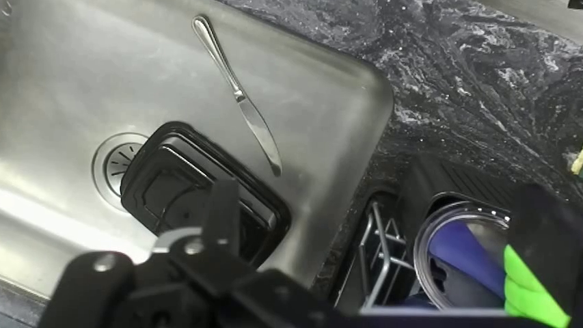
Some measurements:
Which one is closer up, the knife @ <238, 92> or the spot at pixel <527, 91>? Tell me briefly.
Closer: the spot at pixel <527, 91>
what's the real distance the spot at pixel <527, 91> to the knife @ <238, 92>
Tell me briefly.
It's about 0.335 m.
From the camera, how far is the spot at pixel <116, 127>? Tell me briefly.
0.669 m.
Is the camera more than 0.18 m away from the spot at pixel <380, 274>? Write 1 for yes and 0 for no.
1
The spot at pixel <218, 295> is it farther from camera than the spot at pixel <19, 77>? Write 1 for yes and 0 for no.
0
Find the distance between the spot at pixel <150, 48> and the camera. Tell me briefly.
Close to 0.633 m.
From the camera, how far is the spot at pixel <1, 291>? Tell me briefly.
I'd say 0.618 m.
